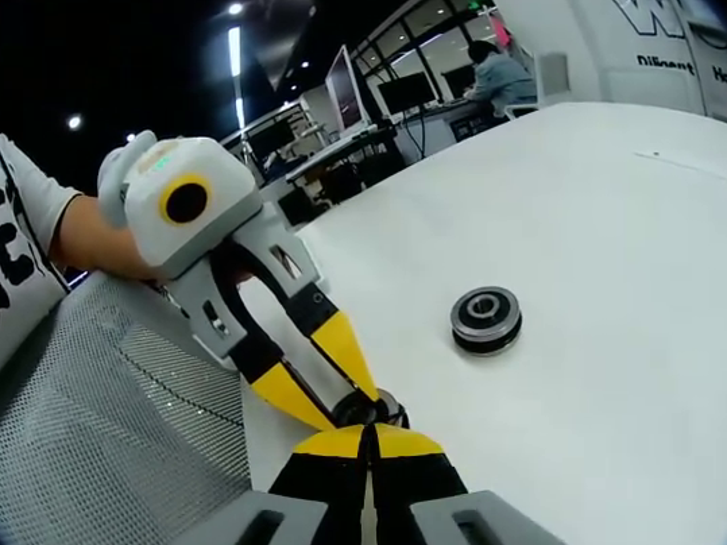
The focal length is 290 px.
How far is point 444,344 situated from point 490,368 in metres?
0.04

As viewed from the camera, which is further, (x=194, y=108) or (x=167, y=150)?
(x=194, y=108)

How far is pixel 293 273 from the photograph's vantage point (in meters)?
0.16

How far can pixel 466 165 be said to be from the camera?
46.5 centimetres

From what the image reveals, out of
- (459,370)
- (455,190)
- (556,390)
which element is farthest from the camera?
(455,190)

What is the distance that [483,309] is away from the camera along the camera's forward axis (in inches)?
6.36

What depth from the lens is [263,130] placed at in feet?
9.99

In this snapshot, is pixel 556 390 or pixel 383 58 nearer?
pixel 556 390

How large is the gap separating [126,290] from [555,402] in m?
0.36

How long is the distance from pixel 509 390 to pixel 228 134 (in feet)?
18.86

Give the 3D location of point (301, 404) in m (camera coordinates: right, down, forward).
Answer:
(-0.031, 0.065, 0.128)

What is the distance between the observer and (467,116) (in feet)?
5.88

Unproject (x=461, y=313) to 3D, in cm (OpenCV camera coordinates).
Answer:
(5.9, 2.4, 16.3)

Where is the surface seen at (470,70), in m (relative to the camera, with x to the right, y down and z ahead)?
(1.223, -2.355, 2.534)

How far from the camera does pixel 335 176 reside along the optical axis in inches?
135.31

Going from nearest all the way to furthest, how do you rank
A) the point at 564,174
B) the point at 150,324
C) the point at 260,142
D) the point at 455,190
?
the point at 150,324 < the point at 564,174 < the point at 455,190 < the point at 260,142

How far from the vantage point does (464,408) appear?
5.09 inches

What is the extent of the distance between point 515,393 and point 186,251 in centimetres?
19.2

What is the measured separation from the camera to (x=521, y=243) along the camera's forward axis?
0.22m

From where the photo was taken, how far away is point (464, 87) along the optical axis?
2722mm

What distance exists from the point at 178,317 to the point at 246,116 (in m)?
5.24

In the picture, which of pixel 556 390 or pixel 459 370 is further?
pixel 459 370

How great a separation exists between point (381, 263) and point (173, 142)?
228mm
